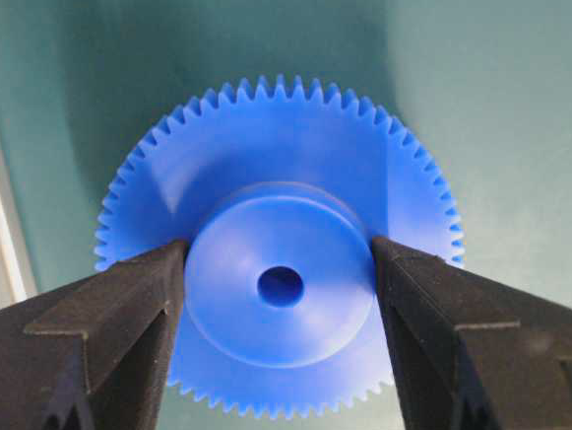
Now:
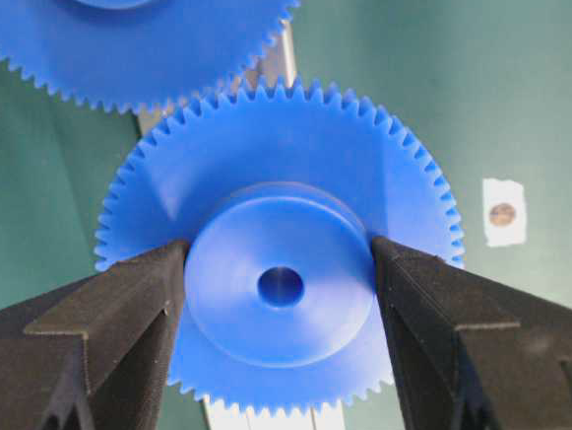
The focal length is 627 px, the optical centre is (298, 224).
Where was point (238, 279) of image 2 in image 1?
moved
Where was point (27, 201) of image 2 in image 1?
out of view
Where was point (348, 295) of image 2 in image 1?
moved
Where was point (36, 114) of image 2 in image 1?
out of view
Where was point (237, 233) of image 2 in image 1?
moved
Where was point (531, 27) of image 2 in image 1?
out of view
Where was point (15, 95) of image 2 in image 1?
out of view
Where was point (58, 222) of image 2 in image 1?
out of view
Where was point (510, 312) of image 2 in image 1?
on the gripper
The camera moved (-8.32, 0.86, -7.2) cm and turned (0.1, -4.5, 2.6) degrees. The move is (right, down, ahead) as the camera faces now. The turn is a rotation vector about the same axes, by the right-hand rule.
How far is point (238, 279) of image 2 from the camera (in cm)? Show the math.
In image 1: it moved, so can't triangulate
Depth by eye ≈ 15.5 cm
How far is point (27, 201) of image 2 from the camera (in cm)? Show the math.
In image 1: out of view, so can't triangulate
Depth by eye ≈ 28.8 cm
